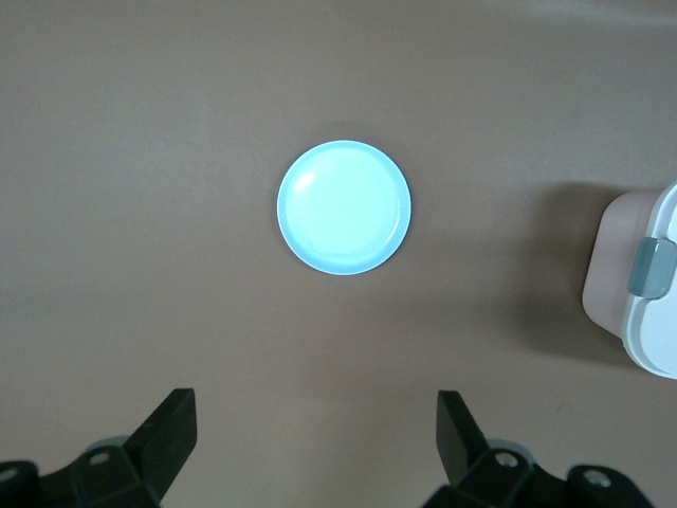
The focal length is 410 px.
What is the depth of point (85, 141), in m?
0.577
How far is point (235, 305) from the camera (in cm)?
60.9
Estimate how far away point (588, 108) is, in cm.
56.6
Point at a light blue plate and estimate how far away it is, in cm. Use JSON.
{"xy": [344, 200], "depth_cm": 58.3}
